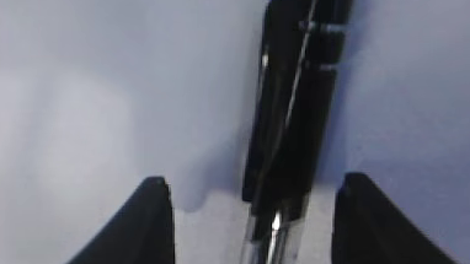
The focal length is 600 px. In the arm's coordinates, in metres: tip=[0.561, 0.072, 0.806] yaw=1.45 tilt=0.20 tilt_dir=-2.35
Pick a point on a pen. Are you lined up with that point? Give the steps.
Pen: pixel (288, 163)
Going straight down, the gripper lands at: (249, 191)
Gap right in the picture ≈ 0.008 m
Gap up in the picture ≈ 0.006 m
Picture right, in the arm's axes = (cos(yaw), sin(yaw)) = (cos(1.45), sin(1.45)) = (0.121, 0.993)
Picture up, in the arm's axes = (-sin(yaw), cos(yaw)) = (-0.993, 0.121)
Move = gap right × picture right + gap up × picture up = 0.008 × (0.121, 0.993) + 0.006 × (-0.993, 0.121) = (-0.005, 0.009) m
Target = tip + move = (0.561, 0.072) + (-0.005, 0.009) = (0.556, 0.081) m
Length of the move = √((-0.005)² + 0.009²) = 0.010 m
Lined up (within 0.02 m)? 0.010 < 0.02, so yes
